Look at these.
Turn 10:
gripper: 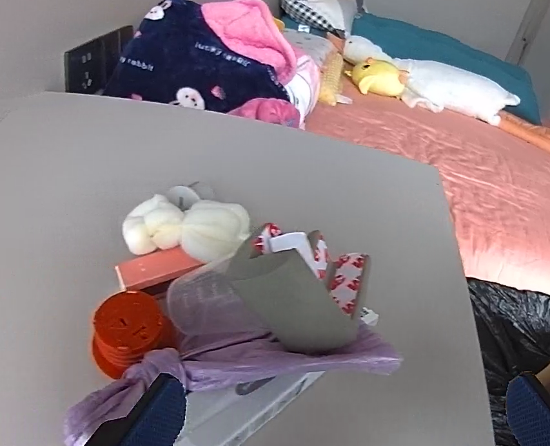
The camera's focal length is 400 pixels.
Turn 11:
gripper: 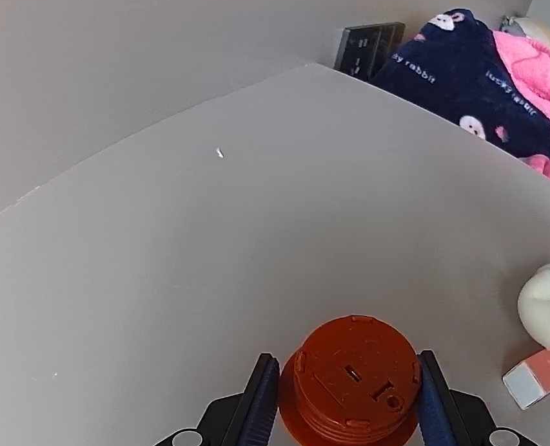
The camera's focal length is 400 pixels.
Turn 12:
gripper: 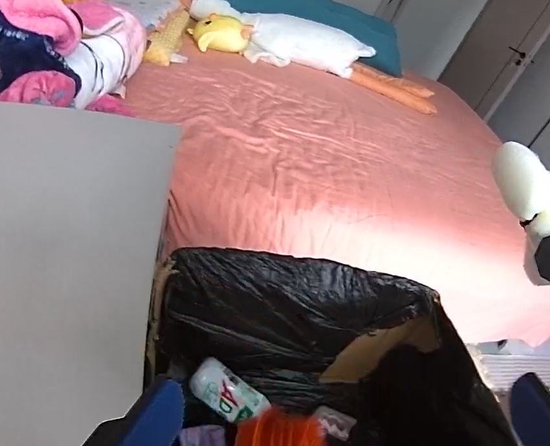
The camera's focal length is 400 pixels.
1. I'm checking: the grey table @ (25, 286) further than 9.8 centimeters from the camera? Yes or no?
yes
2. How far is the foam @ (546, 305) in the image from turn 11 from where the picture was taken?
It's about 14.2 centimeters away.
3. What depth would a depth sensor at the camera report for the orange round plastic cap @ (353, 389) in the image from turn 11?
Around 9.4 centimeters.
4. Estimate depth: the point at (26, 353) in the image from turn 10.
17.8 centimeters from the camera.
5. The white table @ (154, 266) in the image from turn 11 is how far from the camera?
I'd estimate 18.0 centimeters.
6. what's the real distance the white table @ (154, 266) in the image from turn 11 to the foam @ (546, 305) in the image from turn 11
It's about 18.0 centimeters.
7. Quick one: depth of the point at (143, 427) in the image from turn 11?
Maybe 12.5 centimeters.
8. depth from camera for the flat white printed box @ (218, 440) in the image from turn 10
Somewhere near 13.7 centimeters.
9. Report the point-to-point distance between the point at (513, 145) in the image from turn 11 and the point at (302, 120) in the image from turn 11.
Estimated: 29.6 centimeters.
